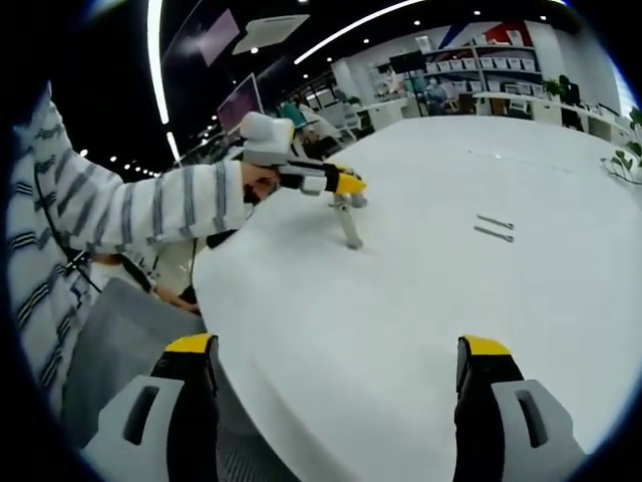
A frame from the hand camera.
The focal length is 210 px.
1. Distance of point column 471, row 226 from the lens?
215 mm
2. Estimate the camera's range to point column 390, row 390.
124 mm
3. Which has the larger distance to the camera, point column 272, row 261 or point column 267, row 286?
point column 272, row 261
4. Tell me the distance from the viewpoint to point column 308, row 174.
280 mm
